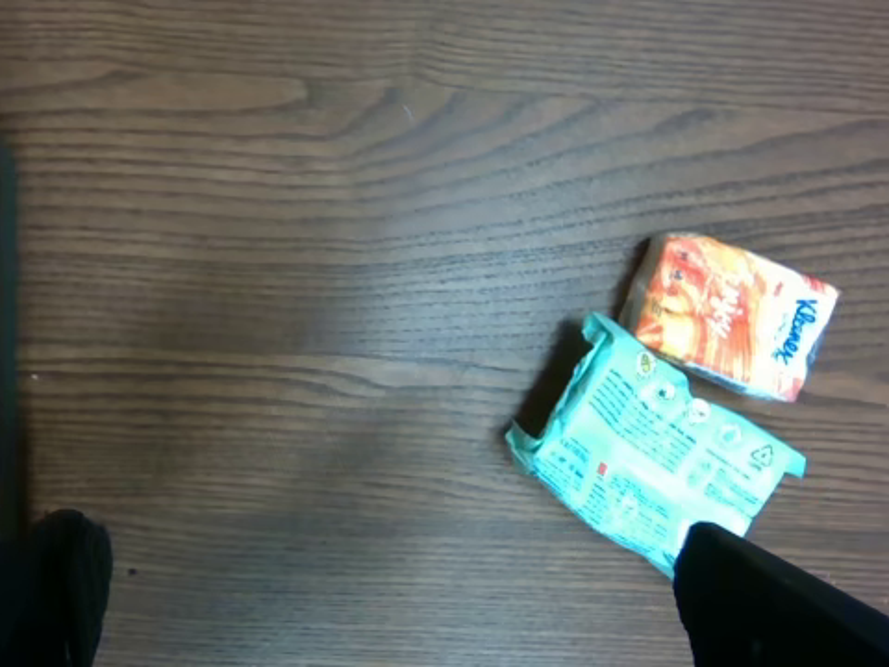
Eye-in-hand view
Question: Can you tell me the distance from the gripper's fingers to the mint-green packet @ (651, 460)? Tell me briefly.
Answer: Estimated at 191 mm.

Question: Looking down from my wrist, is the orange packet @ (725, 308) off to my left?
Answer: no

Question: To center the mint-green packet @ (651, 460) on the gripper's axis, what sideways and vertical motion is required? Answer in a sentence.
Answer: It's 111 mm right and 84 mm down in the gripper's frame.

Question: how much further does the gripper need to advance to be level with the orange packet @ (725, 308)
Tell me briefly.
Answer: 158 mm along the approach axis.

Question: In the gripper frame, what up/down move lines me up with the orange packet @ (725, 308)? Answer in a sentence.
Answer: The gripper's vertical error to the orange packet @ (725, 308), expressed in its own frame, is 27 mm down.

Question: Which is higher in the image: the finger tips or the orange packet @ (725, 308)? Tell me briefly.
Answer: The orange packet @ (725, 308) is higher in the image.

